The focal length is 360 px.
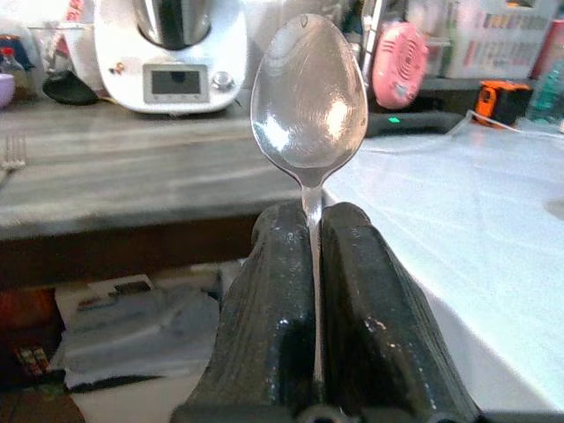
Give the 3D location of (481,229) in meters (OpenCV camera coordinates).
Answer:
(0.180, 0.021, 0.316)

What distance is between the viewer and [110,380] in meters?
0.72

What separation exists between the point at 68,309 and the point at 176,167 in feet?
2.11

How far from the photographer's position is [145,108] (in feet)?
2.15

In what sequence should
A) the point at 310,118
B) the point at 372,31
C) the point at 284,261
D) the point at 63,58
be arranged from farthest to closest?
the point at 63,58 > the point at 372,31 > the point at 310,118 > the point at 284,261

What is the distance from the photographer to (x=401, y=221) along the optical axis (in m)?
0.33

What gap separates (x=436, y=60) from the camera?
0.72 meters

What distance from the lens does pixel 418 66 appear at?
64.9cm

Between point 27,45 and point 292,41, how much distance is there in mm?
925

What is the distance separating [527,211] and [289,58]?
34.1 centimetres

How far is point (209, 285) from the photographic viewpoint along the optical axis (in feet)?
2.98

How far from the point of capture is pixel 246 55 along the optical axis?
0.71m

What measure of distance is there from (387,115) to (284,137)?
0.53m

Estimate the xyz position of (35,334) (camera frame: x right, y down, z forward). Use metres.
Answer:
(-0.624, 0.329, 0.903)

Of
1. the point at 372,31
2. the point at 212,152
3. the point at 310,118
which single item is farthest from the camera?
the point at 372,31

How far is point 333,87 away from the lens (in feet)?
0.39

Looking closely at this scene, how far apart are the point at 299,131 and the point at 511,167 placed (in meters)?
0.47

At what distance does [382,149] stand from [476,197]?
19.0 centimetres

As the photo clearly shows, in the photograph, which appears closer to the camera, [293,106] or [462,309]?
[293,106]

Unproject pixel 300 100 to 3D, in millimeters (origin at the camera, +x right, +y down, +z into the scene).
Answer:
(7, -35, 118)

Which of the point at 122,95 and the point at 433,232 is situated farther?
the point at 122,95

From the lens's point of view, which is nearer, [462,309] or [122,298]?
[462,309]

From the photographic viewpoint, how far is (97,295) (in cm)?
86.0
